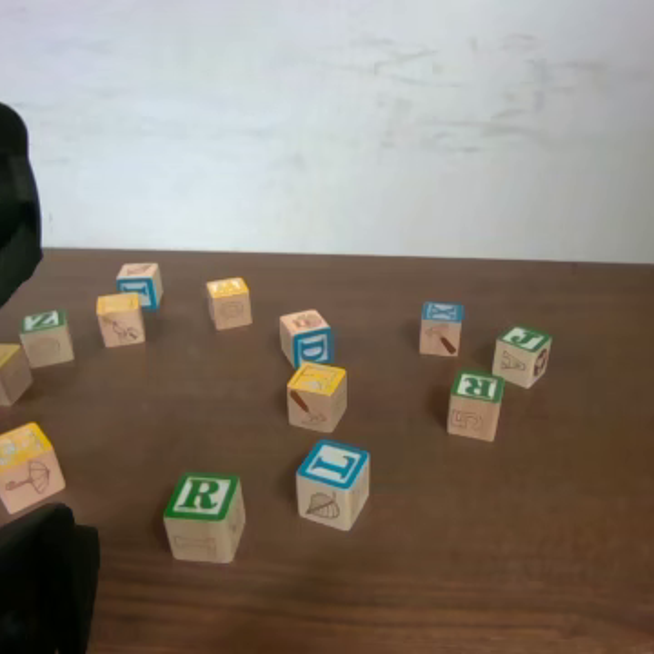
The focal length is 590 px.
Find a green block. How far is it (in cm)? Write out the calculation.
Pixel: (202, 496)
Edge pixels: (173, 494), (231, 499)
Span in pixels = √((231 - 173)² + (499 - 494)²) = 58 px
Real span ≈ 2.9 cm
Depth = focal length × real span / span in pixels = 590 × 2.9 / 58 = 29.5 cm
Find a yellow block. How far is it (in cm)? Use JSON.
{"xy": [17, 445], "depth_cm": 32.7}
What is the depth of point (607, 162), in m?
0.60
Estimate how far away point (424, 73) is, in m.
0.56
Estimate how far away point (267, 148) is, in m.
0.60
